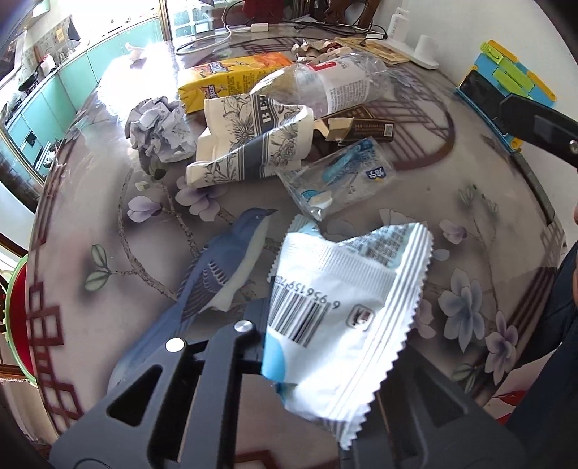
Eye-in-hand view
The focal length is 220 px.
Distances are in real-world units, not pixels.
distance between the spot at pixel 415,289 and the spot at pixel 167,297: 5.4 inches.
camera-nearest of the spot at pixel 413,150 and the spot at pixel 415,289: The spot at pixel 415,289.
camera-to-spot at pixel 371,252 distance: 2.6 inches.
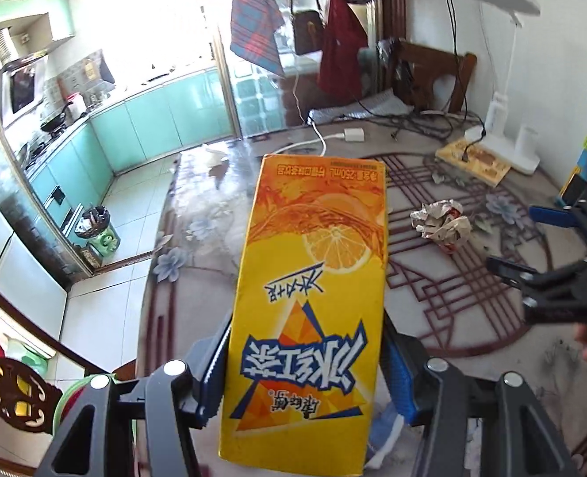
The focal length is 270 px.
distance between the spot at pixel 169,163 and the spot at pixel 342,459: 105.9 inches.
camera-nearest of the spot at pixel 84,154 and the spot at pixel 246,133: The spot at pixel 246,133.
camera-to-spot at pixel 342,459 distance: 2.8 inches.
